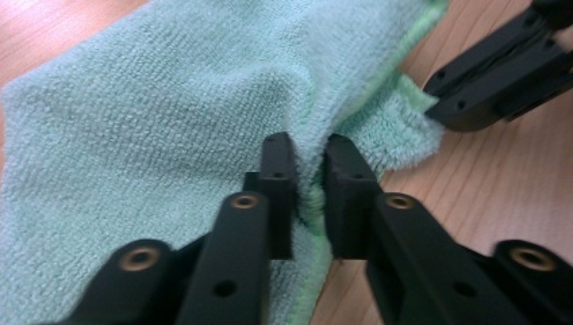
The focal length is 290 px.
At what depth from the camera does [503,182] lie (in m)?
0.119

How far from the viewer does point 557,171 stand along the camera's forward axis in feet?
0.400

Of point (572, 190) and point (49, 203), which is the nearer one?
point (49, 203)

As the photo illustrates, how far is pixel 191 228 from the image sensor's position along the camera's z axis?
3.58 inches

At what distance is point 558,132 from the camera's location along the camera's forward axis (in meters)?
0.130

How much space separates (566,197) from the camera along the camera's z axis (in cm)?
11.7

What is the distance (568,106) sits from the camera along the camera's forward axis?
0.445 feet

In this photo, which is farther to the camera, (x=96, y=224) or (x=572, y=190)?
(x=572, y=190)

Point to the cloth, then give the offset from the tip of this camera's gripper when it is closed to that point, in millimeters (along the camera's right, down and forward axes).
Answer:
[149, 114], offset (-53, -22, -21)

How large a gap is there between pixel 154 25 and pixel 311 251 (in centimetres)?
9.0

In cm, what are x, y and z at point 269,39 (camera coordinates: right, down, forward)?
(-0.6, -4.7, 11.2)

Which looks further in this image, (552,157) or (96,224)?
(552,157)

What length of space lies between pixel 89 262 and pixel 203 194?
0.122 ft

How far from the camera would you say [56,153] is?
8.8 cm

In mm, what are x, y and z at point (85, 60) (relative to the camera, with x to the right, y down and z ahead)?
(-61, -31, 89)

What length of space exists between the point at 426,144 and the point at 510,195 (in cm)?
4.7

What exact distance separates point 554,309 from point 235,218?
59 millimetres

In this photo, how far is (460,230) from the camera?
11.1 cm
